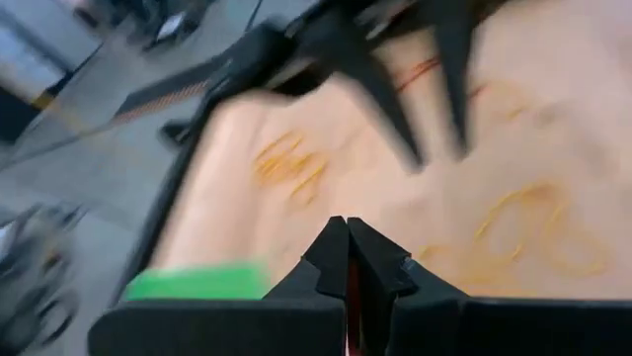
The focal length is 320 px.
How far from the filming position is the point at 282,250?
1.090ft

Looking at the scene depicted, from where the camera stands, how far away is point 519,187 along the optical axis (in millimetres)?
264

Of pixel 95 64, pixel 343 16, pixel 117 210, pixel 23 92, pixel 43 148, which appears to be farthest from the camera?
pixel 95 64

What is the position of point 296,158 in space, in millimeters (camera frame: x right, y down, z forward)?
(-28, -28, 407)

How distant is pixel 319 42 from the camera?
0.492 ft

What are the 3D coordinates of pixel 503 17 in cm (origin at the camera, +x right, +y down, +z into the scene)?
(22.9, -20.3, 39.3)

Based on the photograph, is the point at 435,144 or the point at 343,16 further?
the point at 435,144

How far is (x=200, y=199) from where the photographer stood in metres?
0.45

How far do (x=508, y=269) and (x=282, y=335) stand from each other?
24.8 centimetres

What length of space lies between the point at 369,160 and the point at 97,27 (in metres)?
5.42

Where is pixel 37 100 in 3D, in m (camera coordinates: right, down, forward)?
(-3.637, -1.042, 4.091)

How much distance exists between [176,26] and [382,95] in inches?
174.01

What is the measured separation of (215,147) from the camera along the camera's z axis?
0.51 meters

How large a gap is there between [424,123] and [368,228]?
28.5cm

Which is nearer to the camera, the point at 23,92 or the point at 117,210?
the point at 117,210

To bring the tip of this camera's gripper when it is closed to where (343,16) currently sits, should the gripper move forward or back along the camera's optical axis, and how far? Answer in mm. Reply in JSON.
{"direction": "forward", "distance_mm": 44}

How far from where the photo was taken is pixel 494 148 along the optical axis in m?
0.29

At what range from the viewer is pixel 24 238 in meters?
2.48

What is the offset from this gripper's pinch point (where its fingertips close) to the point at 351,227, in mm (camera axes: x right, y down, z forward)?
(0, -5, -14)

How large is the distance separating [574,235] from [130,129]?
11.021 feet

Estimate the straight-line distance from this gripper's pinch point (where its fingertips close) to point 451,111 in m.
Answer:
0.07

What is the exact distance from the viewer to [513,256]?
236 mm

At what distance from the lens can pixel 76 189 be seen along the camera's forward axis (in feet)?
8.78

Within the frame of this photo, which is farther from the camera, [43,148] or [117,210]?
[43,148]

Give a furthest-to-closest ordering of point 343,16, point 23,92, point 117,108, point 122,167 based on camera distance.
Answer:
point 23,92 > point 117,108 > point 122,167 > point 343,16

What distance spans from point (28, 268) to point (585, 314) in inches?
121.91

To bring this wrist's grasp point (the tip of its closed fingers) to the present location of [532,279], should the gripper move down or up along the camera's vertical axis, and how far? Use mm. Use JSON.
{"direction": "down", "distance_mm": 50}
